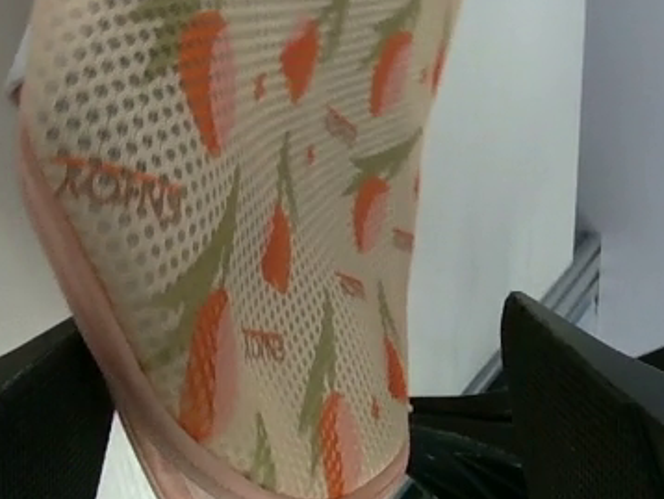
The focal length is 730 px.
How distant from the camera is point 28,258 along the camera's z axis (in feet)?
0.69

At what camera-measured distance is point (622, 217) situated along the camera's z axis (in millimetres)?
714

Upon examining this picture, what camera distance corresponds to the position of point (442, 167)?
421 millimetres

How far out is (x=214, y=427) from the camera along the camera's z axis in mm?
132

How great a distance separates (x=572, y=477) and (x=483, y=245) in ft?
1.29

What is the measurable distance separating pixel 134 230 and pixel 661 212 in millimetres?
670

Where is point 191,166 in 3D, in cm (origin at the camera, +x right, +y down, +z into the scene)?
(-2.4, -1.5, 12.6)

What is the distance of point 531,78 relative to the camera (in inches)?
20.06

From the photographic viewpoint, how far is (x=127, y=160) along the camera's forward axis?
0.11 metres

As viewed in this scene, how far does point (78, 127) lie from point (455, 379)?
1.401 feet

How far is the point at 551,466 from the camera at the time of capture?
118mm

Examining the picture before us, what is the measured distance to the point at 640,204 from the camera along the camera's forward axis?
697 millimetres

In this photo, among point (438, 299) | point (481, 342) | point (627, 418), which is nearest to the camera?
point (627, 418)

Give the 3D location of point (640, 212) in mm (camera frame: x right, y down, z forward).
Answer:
(296, -36, 701)

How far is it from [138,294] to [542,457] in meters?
0.07

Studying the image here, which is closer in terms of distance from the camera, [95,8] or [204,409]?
[95,8]

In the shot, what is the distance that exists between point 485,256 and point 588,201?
27.3 cm

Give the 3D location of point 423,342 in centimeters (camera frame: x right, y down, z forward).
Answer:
(5.6, 5.6, 44.9)

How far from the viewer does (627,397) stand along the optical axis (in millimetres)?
93

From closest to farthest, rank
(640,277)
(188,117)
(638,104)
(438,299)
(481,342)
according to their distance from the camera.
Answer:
(188,117) → (438,299) → (481,342) → (638,104) → (640,277)

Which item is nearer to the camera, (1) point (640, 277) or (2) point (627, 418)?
(2) point (627, 418)

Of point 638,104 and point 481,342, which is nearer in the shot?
point 481,342

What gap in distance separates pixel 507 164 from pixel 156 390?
0.42 m
